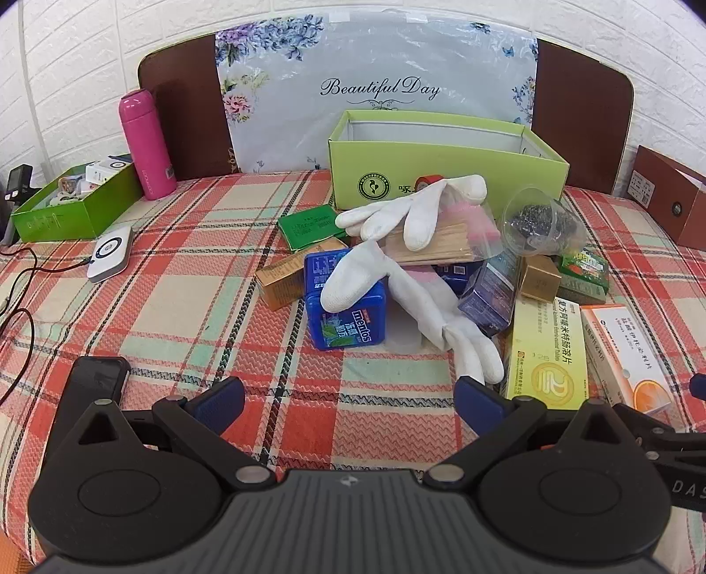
The distance between the lens and the open light-green box at (446, 164) is 32.2cm.
In this image, the depth of the darker green tray at (75, 208) is roughly 35.7cm.
From the pink bottle at (145, 144) to the spot at pixel (116, 420) it is 52.1cm.
Measured from the camera, the spot at pixel (613, 194) sits behind the spot at pixel (332, 293) by 25.1cm.
A string stretched from the blue mint tub at (351, 328) to the darker green tray at (75, 208) would measure 46.7cm.
The actual distance between the open light-green box at (446, 164) and the spot at pixel (613, 194) is close to 42.7cm.
The range from the camera to the blue mint tub at (351, 328) is 22.8cm.
